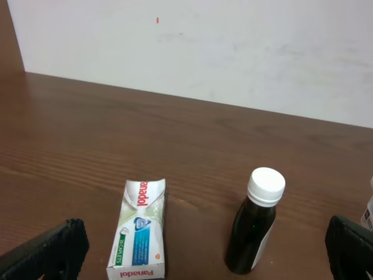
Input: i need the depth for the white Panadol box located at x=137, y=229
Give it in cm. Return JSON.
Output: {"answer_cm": 25.5}
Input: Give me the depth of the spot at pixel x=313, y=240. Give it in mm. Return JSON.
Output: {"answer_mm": 297}
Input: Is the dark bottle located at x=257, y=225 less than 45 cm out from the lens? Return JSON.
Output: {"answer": true}
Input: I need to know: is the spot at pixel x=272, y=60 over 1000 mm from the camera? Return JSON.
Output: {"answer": false}
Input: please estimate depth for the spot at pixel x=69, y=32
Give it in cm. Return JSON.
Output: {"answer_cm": 64.1}
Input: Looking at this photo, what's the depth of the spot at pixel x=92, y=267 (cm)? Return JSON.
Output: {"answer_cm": 25.5}
